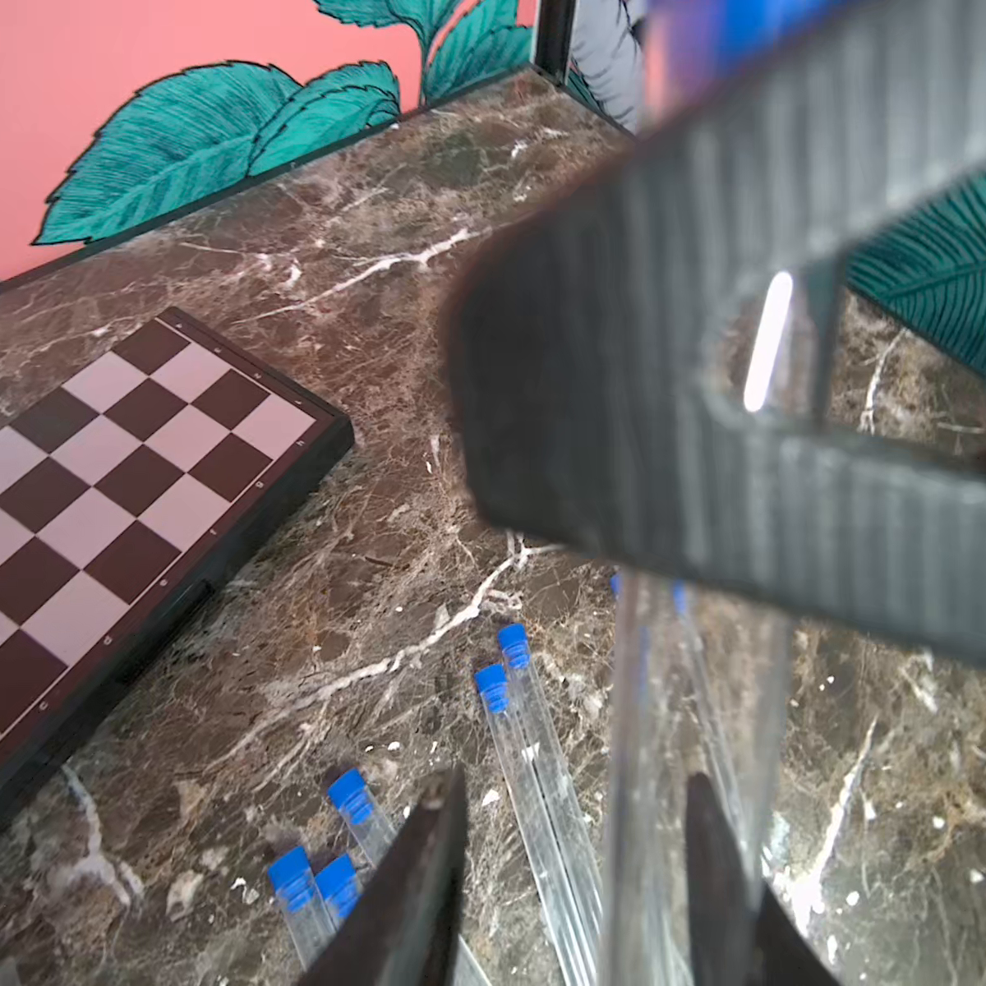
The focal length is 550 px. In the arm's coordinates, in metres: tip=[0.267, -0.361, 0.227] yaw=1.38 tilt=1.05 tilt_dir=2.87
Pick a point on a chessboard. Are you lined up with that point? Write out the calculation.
Chessboard: pixel (35, 569)
Going straight down, the gripper lands at: (492, 834)
Offset right in the image ≈ -0.231 m
Offset up in the image ≈ 0.101 m
Image right, in the arm's axes = (cos(yaw), sin(yaw)) = (cos(1.38), sin(1.38)) = (0.190, 0.982)
Image up, in the arm's axes = (-sin(yaw), cos(yaw)) = (-0.982, 0.190)
Move = offset right · image right + offset up · image up = -0.231 · (0.190, 0.982) + 0.101 · (-0.982, 0.190) = (-0.143, -0.208) m
Goal = tip + move = (0.267, -0.361) + (-0.143, -0.208) = (0.124, -0.569) m
Distance to move = √((-0.143)² + (-0.208)²) = 0.252 m
Lined up (within 0.02 m)? 0.252 ≥ 0.02, so no
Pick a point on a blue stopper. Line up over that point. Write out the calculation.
Blue stopper: pixel (490, 679)
Going straight down, the gripper lands at: (492, 834)
Offset right in the image ≈ -0.006 m
Offset up in the image ≈ 0.065 m
Image right, in the arm's axes = (cos(yaw), sin(yaw)) = (cos(1.38), sin(1.38)) = (0.190, 0.982)
Image up, in the arm's axes = (-sin(yaw), cos(yaw)) = (-0.982, 0.190)
Move = offset right · image right + offset up · image up = -0.006 · (0.190, 0.982) + 0.065 · (-0.982, 0.190) = (-0.065, 0.006) m
Goal = tip + move = (0.267, -0.361) + (-0.065, 0.006) = (0.202, -0.355) m
Distance to move = √((-0.065)² + 0.006²) = 0.065 m
Already lined up (within 0.02 m)? 0.065 ≥ 0.02, so no
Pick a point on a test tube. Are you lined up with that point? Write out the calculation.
Test tube: pixel (358, 809)
Going straight down, the gripper lands at: (492, 834)
Offset right in the image ≈ -0.063 m
Offset up in the image ≈ 0.008 m
Image right, in the arm's axes = (cos(yaw), sin(yaw)) = (cos(1.38), sin(1.38)) = (0.190, 0.982)
Image up, in the arm's axes = (-sin(yaw), cos(yaw)) = (-0.982, 0.190)
Move = offset right · image right + offset up · image up = -0.063 · (0.190, 0.982) + 0.008 · (-0.982, 0.190) = (-0.020, -0.060) m
Goal = tip + move = (0.267, -0.361) + (-0.020, -0.060) = (0.247, -0.421) m
Distance to move = √((-0.020)² + (-0.060)²) = 0.063 m
Lined up (within 0.02 m)? 0.063 ≥ 0.02, so no
